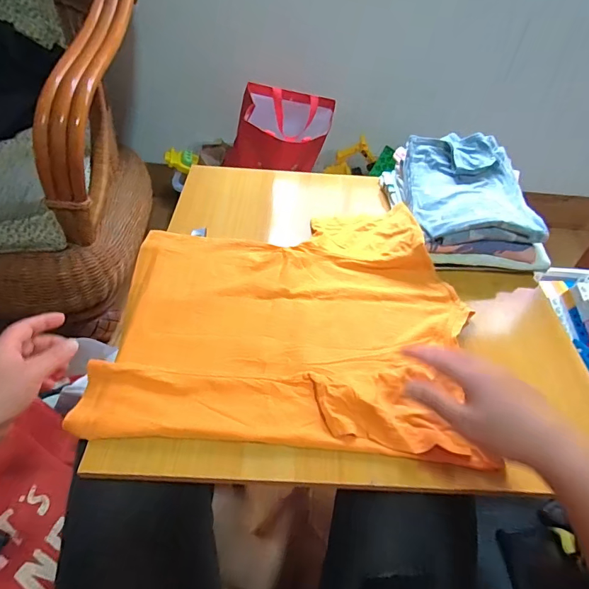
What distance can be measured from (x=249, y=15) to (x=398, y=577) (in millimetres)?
1471

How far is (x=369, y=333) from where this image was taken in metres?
0.551

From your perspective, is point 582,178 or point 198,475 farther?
point 582,178

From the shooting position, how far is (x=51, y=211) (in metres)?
0.825

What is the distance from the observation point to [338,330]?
1.809 ft

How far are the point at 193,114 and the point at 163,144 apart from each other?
0.149m

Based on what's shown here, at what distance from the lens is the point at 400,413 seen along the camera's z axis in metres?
0.466

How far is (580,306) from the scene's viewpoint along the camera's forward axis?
686 millimetres

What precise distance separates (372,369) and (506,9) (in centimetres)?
130.3

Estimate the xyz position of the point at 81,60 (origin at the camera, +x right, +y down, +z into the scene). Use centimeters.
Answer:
(-42.1, -46.4, 81.2)

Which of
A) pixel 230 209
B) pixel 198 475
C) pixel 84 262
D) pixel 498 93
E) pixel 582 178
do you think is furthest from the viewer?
pixel 582 178

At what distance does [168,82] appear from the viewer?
1.373 m

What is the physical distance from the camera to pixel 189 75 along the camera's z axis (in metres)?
1.372

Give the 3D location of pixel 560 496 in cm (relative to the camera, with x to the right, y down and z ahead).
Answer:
(20.6, 15.6, 31.7)

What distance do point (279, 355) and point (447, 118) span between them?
1285 mm

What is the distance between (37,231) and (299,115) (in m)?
0.754

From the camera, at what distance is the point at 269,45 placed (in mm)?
1342

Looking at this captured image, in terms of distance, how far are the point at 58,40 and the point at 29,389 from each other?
3.585 feet

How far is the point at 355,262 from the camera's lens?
63.5 cm

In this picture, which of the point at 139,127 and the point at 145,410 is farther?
the point at 139,127

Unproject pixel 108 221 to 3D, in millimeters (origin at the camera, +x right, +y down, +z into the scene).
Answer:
(-445, -176, 981)

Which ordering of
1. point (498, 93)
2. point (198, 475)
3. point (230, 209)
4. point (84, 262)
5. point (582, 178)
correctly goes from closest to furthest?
point (198, 475), point (230, 209), point (84, 262), point (498, 93), point (582, 178)

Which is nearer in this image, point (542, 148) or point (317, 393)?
point (317, 393)
